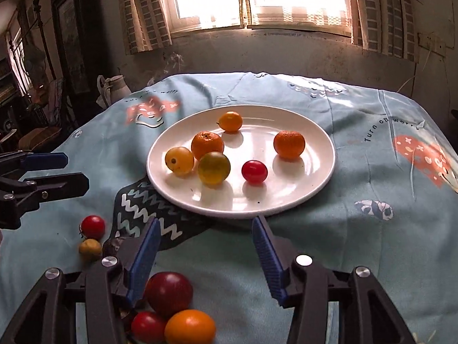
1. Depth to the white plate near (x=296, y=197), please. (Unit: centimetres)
It's about 19.9 cm away.
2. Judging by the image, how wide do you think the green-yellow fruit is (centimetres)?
Best guess: 3.8 cm.
